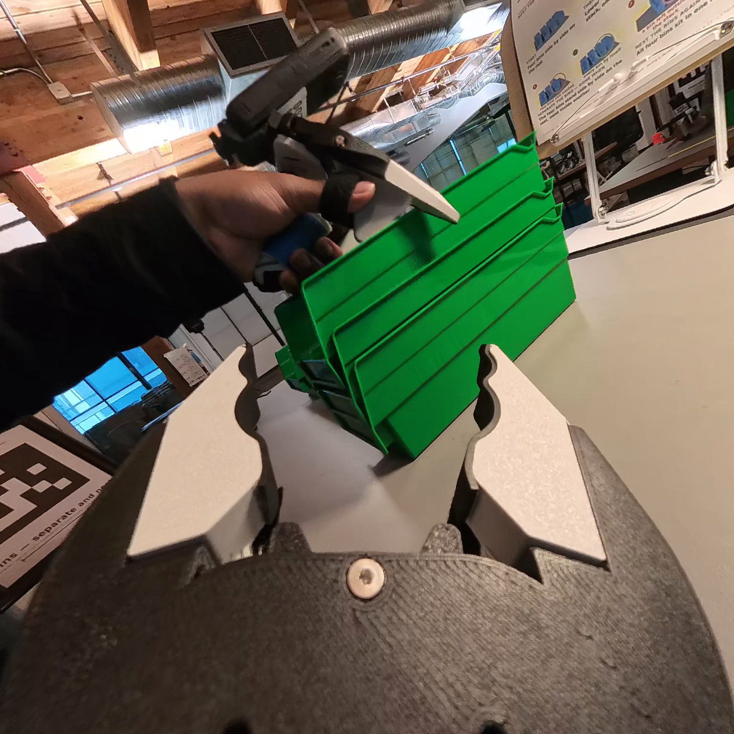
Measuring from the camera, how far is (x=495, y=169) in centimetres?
26.9

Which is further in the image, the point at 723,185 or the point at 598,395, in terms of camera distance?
the point at 723,185

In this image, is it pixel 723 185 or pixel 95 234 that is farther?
pixel 723 185

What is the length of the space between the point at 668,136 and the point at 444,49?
4.659m

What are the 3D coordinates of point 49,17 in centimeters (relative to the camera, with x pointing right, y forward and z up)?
(-213.6, 207.5, 235.3)

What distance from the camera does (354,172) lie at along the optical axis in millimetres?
229

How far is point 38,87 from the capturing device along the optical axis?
2287 millimetres

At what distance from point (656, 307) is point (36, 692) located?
1.210 feet

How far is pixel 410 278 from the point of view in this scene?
0.236 metres

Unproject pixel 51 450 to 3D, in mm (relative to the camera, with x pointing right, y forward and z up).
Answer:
(-628, 613, -166)

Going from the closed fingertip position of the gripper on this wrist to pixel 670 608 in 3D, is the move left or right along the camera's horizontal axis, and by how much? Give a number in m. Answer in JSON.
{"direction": "right", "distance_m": 0.052}

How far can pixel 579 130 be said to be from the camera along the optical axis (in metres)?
0.477

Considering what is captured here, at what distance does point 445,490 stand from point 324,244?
0.208m

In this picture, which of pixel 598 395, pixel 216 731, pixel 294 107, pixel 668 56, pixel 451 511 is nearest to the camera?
pixel 216 731

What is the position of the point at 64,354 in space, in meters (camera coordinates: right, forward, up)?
(-0.242, 0.247, 0.010)

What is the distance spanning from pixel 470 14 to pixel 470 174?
188.06 inches

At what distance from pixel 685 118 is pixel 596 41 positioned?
5.661ft

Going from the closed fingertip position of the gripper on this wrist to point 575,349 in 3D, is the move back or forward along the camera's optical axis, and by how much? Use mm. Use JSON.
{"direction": "forward", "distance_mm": 114}

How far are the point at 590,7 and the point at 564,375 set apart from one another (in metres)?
0.539

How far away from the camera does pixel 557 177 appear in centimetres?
368.3

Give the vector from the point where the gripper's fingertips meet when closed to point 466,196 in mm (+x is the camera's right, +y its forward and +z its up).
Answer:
(85, 104, 128)

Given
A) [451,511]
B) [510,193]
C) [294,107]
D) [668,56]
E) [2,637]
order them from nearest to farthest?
[451,511] < [294,107] < [510,193] < [668,56] < [2,637]

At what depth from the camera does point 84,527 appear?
0.198 ft

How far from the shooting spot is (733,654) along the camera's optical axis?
9.4 centimetres

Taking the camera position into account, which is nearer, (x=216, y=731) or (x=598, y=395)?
(x=216, y=731)

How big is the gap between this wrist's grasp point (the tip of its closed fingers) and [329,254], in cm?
12.7

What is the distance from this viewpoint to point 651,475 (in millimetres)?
149
